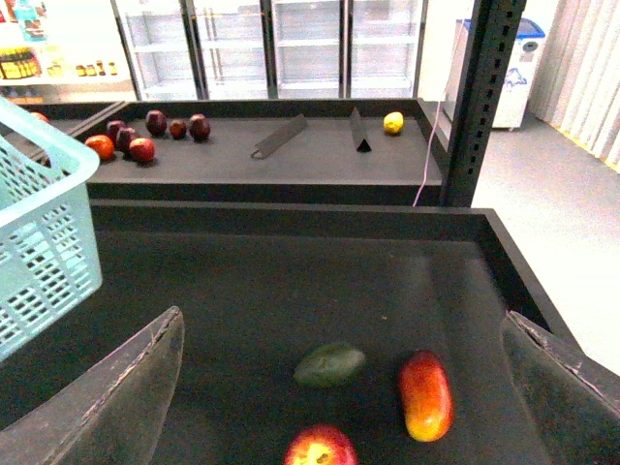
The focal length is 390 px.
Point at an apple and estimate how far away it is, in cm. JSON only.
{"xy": [322, 445], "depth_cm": 40.1}
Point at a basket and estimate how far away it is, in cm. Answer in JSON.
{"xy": [50, 270], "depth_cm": 38.3}
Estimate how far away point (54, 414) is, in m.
0.064
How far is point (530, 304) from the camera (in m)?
0.586
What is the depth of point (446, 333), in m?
0.599
